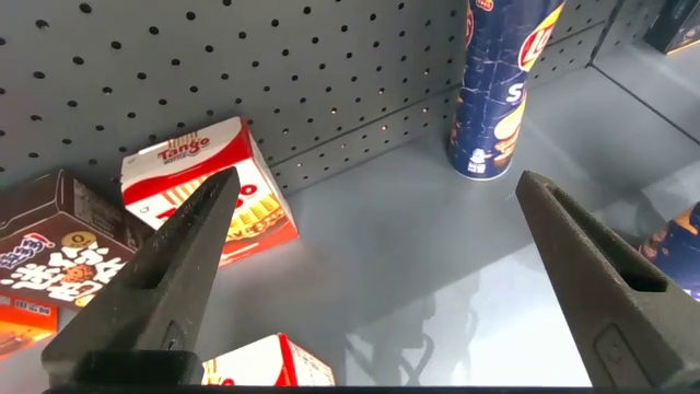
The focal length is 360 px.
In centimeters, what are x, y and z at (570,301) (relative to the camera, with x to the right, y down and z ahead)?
(5.8, 2.6, 9.2)

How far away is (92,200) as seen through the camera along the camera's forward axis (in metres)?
0.289

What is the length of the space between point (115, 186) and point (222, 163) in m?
0.119

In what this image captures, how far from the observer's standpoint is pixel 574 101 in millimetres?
408

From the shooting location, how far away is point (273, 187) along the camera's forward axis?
30.7 centimetres

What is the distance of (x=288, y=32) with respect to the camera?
25.7 cm

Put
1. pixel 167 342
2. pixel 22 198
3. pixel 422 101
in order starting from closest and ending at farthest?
pixel 167 342, pixel 22 198, pixel 422 101

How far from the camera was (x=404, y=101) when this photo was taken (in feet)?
1.112

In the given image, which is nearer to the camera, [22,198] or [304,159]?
[22,198]

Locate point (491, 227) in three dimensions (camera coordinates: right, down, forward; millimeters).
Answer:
(136, 24, 337)

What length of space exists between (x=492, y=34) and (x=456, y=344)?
246 mm

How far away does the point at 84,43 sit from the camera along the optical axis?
8.45 inches

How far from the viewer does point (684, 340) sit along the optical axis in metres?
0.064

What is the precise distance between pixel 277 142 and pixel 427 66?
15.4 cm

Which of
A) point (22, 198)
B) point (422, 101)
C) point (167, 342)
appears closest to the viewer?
point (167, 342)

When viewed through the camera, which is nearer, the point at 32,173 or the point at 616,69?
the point at 32,173

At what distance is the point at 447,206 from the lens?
0.351m

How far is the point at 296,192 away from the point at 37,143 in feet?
0.729

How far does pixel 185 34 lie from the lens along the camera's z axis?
232 millimetres

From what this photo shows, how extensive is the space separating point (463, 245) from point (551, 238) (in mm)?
236

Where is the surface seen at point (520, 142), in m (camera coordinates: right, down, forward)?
(0.186, -0.064, 0.384)

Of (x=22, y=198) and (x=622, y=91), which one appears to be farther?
(x=622, y=91)

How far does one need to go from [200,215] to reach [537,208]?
10.0 cm
